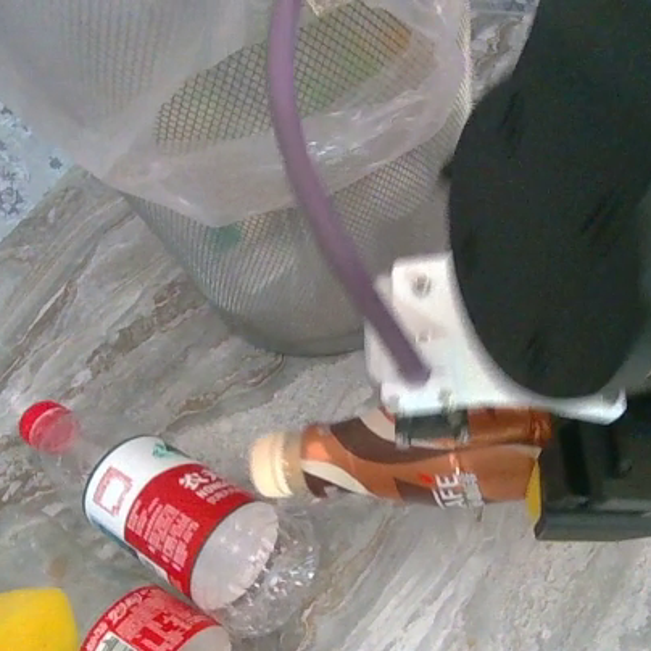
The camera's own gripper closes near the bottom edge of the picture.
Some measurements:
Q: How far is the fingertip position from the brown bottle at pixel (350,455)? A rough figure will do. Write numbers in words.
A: nineteen centimetres
